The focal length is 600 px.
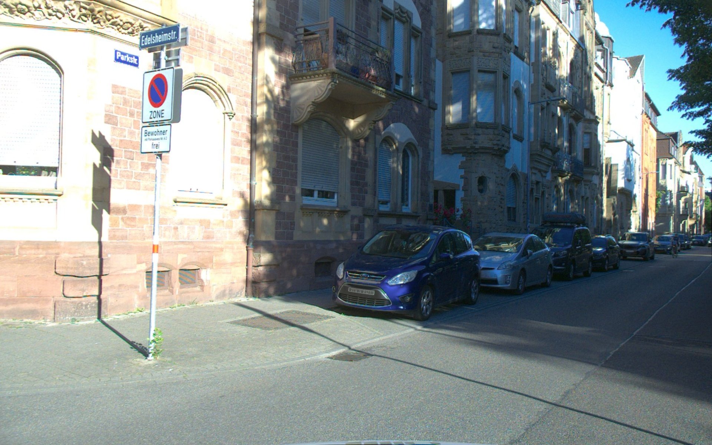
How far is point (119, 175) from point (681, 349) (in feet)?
29.2

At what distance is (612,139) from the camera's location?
164 feet

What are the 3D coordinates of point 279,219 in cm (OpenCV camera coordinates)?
(-173, 1, 1262)

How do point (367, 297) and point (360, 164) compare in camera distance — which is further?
point (360, 164)

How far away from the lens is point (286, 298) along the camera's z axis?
1251 cm

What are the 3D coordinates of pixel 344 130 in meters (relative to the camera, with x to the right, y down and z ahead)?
(-0.43, -2.07, 14.67)

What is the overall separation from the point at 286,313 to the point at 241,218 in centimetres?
236

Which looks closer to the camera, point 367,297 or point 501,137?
point 367,297

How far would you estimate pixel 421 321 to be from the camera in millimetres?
10524

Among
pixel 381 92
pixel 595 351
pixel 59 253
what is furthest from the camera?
pixel 381 92

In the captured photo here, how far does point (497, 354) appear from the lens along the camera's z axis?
798cm

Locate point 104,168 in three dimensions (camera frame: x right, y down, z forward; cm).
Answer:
(-403, -75, 939)

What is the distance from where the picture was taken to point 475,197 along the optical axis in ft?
79.7

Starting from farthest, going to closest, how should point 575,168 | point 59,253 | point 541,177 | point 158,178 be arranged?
point 575,168, point 541,177, point 158,178, point 59,253

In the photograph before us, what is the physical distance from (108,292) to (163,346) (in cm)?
228

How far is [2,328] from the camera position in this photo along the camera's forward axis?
836 centimetres

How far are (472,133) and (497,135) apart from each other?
1.05 meters

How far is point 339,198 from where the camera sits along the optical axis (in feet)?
48.6

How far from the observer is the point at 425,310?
10.6 metres

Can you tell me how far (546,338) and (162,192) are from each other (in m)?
6.75

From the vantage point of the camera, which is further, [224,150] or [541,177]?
[541,177]

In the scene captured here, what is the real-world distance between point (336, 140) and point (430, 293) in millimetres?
5339

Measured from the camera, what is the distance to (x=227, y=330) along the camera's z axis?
897 cm
